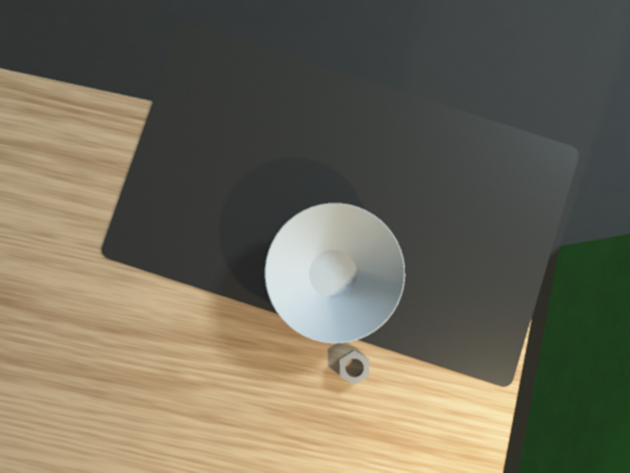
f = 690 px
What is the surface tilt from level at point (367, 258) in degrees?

47 degrees

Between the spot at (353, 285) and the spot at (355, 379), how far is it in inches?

5in

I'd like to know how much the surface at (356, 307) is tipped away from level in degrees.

47 degrees

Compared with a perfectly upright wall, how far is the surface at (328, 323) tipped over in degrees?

42 degrees

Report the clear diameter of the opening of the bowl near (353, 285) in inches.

7in

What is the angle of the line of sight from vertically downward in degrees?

5 degrees

